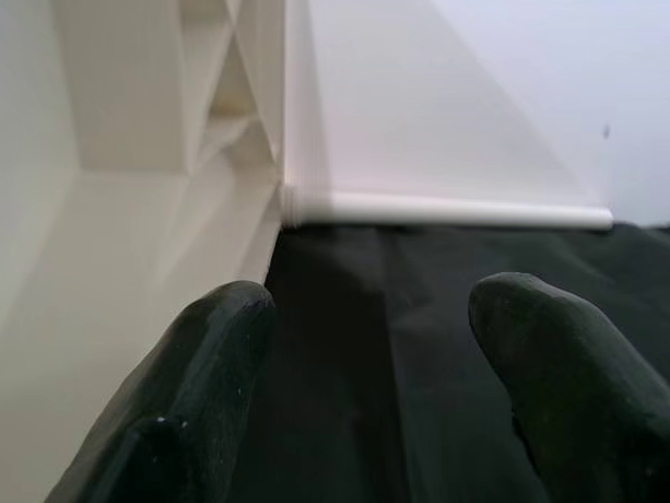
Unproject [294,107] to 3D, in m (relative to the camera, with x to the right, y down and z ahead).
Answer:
(-0.045, -0.160, 0.490)

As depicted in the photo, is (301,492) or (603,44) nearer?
(301,492)

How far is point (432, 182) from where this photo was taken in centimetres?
51.6

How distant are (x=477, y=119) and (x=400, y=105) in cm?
8.8

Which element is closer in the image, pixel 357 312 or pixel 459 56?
pixel 357 312

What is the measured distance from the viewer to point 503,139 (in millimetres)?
499

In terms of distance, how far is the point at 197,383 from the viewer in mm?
62

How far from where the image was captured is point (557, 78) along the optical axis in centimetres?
47.6

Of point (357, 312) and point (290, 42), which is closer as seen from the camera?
point (357, 312)

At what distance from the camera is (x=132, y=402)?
2.33 inches

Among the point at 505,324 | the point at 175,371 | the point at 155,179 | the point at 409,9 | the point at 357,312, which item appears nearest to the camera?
the point at 175,371

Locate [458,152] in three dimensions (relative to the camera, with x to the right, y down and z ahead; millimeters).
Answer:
(141, -113, 505)

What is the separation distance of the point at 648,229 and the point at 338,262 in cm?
37.5

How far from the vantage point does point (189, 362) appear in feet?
0.21

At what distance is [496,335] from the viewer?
0.09 meters

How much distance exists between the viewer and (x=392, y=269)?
36.8 cm

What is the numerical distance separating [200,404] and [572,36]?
1.771ft

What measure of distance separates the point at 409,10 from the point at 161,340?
473 millimetres

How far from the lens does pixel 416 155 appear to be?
19.97 inches

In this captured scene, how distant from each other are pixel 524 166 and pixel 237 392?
19.89 inches

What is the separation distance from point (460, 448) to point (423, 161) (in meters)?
0.37

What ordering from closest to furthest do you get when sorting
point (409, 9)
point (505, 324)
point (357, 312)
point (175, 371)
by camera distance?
point (175, 371) → point (505, 324) → point (357, 312) → point (409, 9)

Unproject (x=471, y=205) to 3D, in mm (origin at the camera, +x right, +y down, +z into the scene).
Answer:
(159, -54, 515)
